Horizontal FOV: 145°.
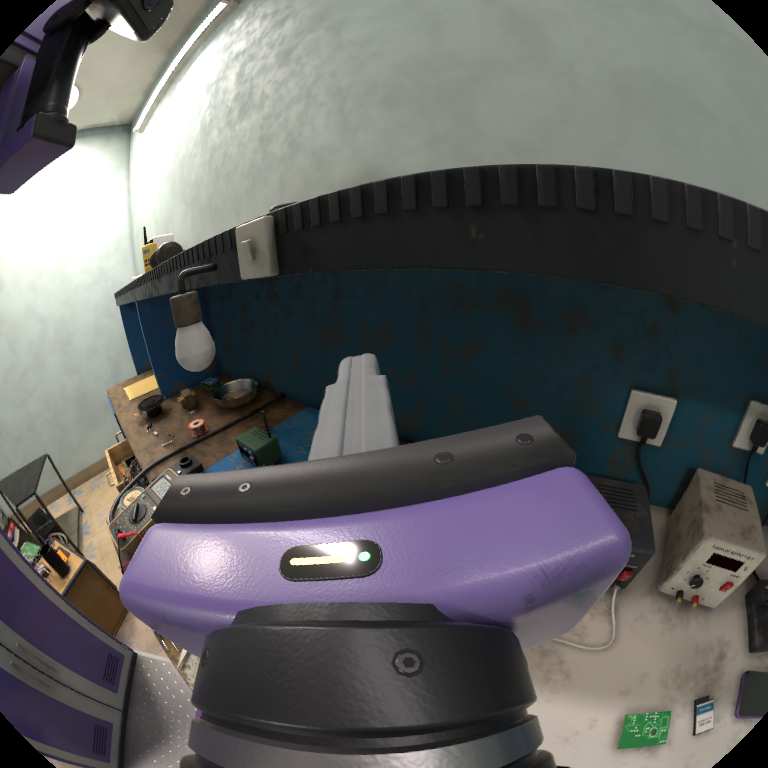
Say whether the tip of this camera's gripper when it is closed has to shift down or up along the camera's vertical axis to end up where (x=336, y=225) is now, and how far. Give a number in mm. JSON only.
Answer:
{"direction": "up", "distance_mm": 118}

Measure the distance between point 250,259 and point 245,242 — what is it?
0.018 metres

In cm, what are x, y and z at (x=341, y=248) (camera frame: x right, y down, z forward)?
(-3.3, -10.6, 22.0)

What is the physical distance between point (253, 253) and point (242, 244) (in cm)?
1.6

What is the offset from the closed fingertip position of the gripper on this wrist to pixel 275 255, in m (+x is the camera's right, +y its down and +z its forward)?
(-0.090, -0.116, 0.075)

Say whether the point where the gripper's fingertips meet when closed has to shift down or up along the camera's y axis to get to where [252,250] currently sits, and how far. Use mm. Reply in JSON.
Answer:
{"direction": "up", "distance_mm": 125}

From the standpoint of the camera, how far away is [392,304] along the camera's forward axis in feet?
1.782

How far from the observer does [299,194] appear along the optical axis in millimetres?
584

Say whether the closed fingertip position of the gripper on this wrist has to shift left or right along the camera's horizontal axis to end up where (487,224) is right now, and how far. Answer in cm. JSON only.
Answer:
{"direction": "right", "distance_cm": 7.5}

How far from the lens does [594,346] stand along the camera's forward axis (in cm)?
36.8

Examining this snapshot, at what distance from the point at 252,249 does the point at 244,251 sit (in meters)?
0.011

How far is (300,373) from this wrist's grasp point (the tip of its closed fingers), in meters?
0.634

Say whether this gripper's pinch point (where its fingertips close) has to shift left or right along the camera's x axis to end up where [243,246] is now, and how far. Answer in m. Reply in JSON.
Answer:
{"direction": "left", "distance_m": 0.126}

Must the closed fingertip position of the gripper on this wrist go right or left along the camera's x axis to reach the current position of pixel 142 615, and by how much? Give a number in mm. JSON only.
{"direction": "left", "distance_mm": 38}

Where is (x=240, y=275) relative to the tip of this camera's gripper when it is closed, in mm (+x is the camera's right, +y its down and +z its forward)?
(-153, -120, 126)

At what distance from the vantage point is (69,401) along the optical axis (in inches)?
52.48

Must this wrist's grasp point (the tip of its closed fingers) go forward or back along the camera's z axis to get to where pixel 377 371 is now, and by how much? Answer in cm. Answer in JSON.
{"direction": "back", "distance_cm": 2.4}

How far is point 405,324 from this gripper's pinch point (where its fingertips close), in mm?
377

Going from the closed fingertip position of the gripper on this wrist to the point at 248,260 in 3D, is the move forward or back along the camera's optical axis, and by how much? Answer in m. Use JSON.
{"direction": "forward", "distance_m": 0.082}

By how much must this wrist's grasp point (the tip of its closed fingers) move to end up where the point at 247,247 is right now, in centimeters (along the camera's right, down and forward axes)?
(-12.0, -12.7, 7.2)
